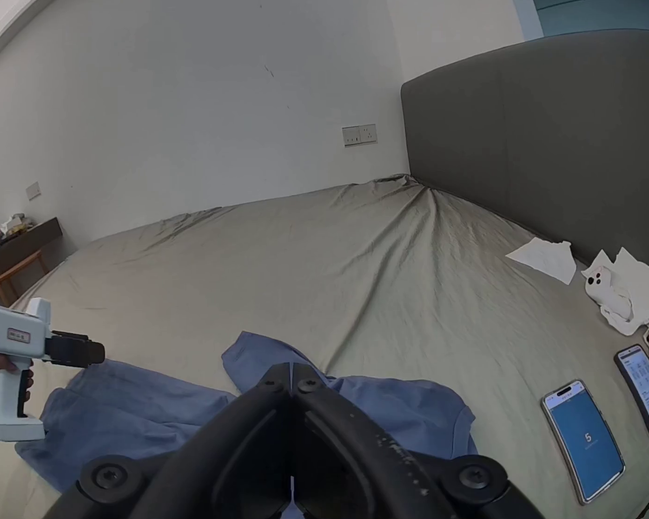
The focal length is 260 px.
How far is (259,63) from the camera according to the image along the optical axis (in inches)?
40.67

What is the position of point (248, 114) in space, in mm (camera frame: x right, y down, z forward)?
(-363, -717, 1140)

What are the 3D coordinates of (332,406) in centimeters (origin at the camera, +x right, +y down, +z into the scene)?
(0.3, 4.5, 7.3)

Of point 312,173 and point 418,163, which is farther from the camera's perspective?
point 312,173

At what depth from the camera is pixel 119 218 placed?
1.238 meters

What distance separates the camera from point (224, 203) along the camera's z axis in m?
1.307

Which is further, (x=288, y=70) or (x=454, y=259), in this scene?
(x=288, y=70)

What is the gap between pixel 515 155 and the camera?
56.3cm

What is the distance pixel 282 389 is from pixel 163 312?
0.539 metres

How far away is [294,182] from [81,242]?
1.491m

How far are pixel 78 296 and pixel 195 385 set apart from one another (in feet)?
2.219

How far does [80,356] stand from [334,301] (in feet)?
1.406

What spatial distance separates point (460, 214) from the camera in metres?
0.768

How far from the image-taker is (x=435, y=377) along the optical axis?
30.0 centimetres

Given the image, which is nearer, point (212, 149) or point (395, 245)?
point (395, 245)

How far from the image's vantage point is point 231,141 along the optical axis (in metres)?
1.183

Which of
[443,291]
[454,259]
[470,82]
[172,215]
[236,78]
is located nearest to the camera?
[443,291]

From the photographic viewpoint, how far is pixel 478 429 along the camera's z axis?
0.222m

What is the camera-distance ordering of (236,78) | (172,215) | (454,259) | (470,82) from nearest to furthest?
(454,259) → (470,82) → (236,78) → (172,215)

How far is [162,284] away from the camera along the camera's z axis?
2.013 feet

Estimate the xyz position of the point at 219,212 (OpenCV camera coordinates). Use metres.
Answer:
(-0.522, -0.237, 1.235)

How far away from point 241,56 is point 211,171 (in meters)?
0.621

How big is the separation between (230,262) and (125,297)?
31.3cm
